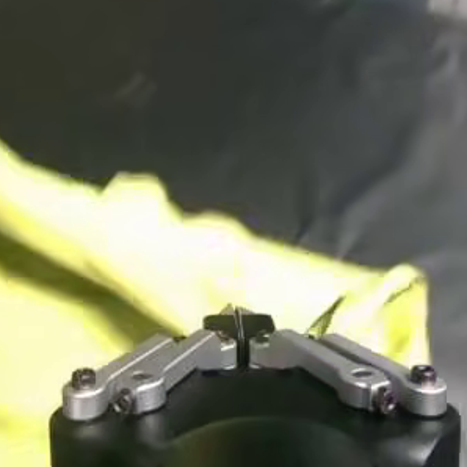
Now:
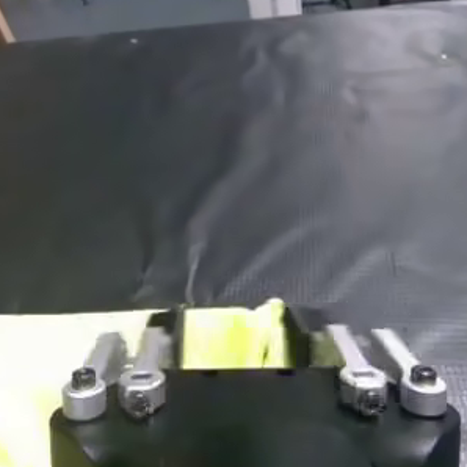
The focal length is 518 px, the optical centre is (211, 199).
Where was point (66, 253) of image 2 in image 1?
[232, 196]
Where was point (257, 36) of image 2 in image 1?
[454, 38]
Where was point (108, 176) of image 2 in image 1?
[281, 136]
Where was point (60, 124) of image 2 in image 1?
[245, 67]
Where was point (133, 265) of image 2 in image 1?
[289, 230]
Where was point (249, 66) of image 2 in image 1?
[439, 69]
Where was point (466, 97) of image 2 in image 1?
out of view
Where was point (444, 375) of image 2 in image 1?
out of view
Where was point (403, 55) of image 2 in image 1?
out of view
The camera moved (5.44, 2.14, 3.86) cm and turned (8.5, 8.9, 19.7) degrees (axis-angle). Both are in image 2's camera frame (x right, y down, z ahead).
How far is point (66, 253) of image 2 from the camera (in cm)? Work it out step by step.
Match in image 1: (232, 196)
Lens distortion: small
With the camera's turn undone = (232, 196) rotated by (-8.5, -8.9, -19.7) degrees = (164, 279)
Shift in x = 164 - 66 = 98 px
Pixels from centre = 164 - 211 = -47 px
Depth = (focal length * move right - pixels from centre * move ahead) / shift = (518 * 5.44 - (-47) * 3.86) / 98 = (2817.92 - (-181.42)) / 98 = 2999.34 / 98 = 30.6 cm
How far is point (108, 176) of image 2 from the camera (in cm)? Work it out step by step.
Match in image 1: (281, 136)
Lens distortion: small
With the camera's turn undone = (281, 136) rotated by (-8.5, -8.9, -19.7) degrees = (189, 206)
Shift in x = 189 - 108 = 81 px
Pixels from centre = 189 - 211 = -22 px
Depth = (focal length * move right - pixels from centre * move ahead) / shift = (518 * 5.44 - (-22) * 3.86) / 81 = (2817.92 - (-84.92)) / 81 = 2902.84 / 81 = 35.8 cm
